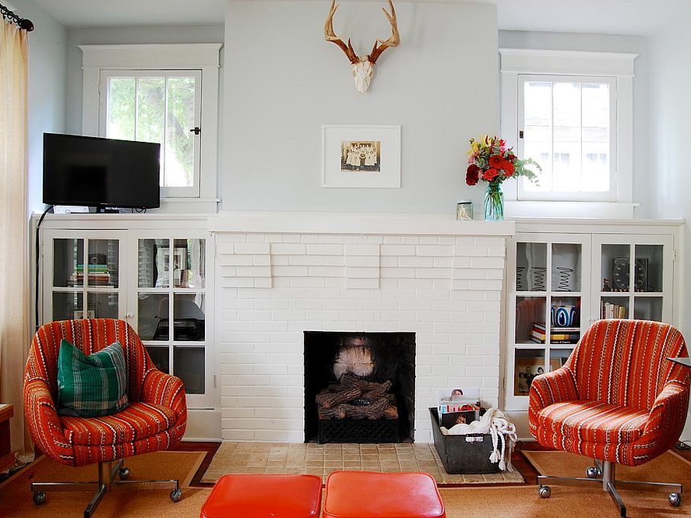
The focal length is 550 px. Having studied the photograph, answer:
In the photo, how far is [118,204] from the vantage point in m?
3.50

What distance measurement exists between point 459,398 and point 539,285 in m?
0.89

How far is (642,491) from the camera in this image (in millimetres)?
2759

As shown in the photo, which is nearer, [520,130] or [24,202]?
[24,202]

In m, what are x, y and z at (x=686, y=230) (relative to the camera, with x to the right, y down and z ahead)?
(2.17, -0.18, 3.47)

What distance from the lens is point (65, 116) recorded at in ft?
12.6

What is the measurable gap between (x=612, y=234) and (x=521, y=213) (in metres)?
0.62

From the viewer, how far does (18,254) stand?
3.13 m

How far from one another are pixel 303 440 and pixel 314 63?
2.34 m

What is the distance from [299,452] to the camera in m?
3.26

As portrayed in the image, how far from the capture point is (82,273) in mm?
3491

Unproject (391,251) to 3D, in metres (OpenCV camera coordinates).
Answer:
(0.28, -0.05, 3.32)

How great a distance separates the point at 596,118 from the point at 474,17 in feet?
3.85

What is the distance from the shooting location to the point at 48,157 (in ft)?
11.1

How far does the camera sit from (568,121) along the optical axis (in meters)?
3.85

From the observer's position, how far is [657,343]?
9.22 ft

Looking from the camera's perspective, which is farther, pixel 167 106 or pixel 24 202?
pixel 167 106

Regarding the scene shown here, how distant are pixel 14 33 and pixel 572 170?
3.58 metres

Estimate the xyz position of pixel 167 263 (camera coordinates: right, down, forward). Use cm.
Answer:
(-112, 3, 349)

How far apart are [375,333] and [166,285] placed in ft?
4.45
